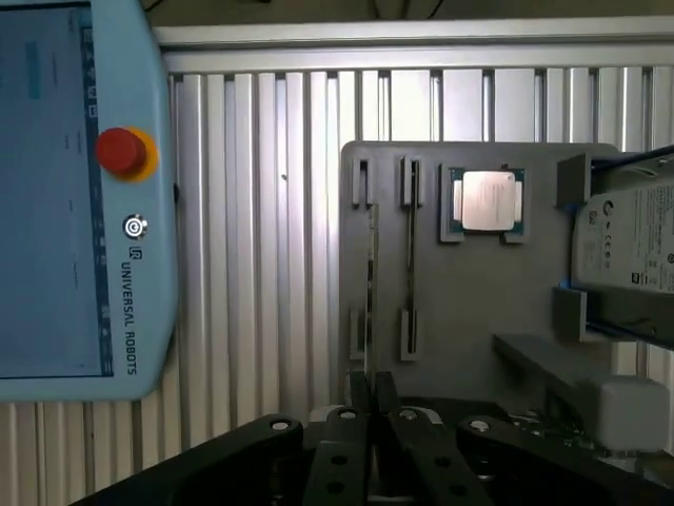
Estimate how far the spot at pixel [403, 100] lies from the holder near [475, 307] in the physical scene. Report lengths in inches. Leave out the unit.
6.6
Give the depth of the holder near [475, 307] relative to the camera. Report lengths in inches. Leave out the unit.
12.3
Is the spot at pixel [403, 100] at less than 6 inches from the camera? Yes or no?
No
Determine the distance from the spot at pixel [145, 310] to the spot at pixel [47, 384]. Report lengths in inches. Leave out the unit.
3.7
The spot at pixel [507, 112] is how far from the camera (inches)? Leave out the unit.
12.4
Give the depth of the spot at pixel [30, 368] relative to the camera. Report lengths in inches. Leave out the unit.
11.7
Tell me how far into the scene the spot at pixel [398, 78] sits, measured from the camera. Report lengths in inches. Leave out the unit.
12.4
